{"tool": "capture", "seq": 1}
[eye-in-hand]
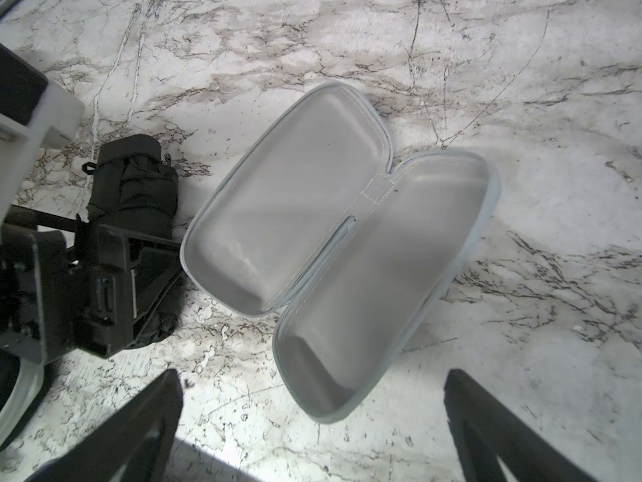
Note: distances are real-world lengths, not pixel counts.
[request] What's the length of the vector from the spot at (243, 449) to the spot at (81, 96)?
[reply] I'd say 421 mm.
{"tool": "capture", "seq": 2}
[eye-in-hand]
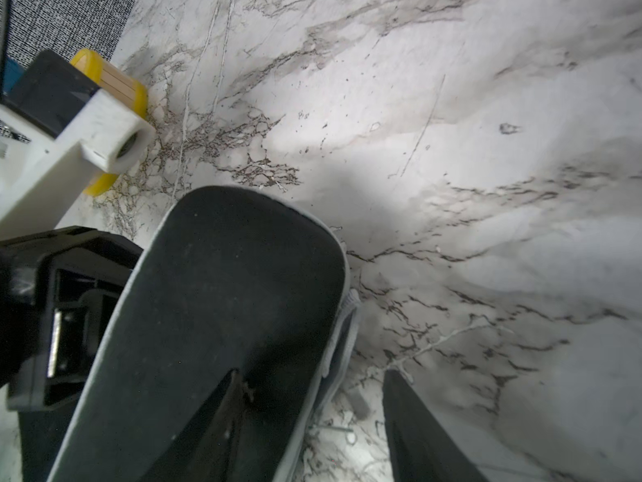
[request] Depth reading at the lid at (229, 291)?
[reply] That's 95 mm.
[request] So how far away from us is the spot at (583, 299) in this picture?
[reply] About 98 mm from the camera.
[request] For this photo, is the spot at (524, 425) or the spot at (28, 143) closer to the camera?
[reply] The spot at (524, 425) is closest.
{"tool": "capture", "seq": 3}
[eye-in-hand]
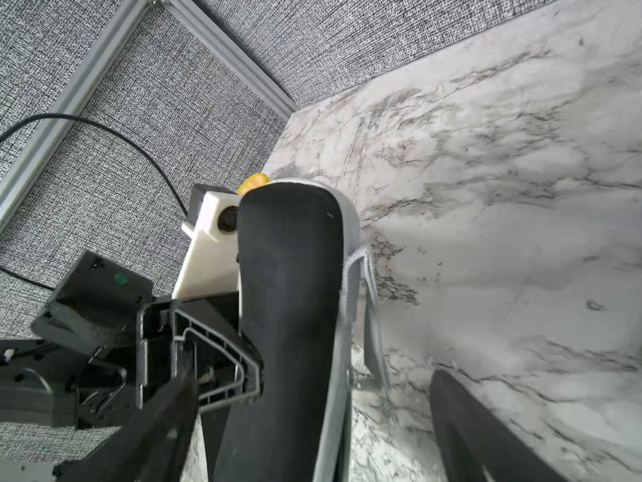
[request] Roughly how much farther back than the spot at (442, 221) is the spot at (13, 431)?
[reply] Roughly 282 mm.
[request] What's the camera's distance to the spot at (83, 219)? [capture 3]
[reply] 585 mm or so.
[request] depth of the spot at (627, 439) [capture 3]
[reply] Looks like 144 mm.
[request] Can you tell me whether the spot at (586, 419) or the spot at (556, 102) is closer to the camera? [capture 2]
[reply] Looks like the spot at (586, 419).
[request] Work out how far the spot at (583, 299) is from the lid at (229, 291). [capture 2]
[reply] It comes to 123 mm.
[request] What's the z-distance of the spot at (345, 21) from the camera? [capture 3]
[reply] Estimated at 448 mm.
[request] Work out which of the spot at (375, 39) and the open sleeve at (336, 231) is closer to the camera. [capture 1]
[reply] The open sleeve at (336, 231) is closer to the camera.
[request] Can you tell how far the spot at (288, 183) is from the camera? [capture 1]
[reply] The camera is 207 mm from the spot at (288, 183).
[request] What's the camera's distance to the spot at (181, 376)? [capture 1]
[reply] I'd say 215 mm.
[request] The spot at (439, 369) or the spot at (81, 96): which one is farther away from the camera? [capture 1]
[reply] The more distant is the spot at (81, 96).
